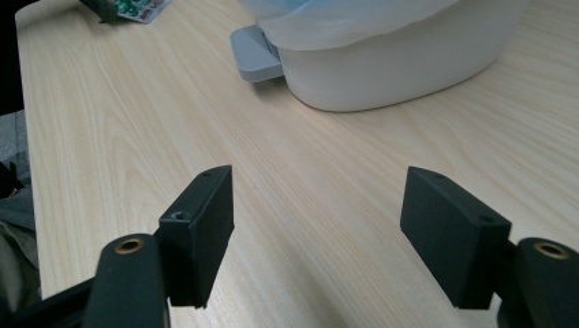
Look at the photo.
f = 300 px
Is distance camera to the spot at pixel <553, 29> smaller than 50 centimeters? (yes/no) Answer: yes
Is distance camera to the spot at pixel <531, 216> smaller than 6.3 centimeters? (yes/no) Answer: no
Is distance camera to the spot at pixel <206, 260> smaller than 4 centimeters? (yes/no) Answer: no
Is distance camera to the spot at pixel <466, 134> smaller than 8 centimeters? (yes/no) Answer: no
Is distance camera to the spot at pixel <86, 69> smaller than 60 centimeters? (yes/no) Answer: yes
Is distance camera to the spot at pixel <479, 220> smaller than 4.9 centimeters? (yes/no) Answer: no
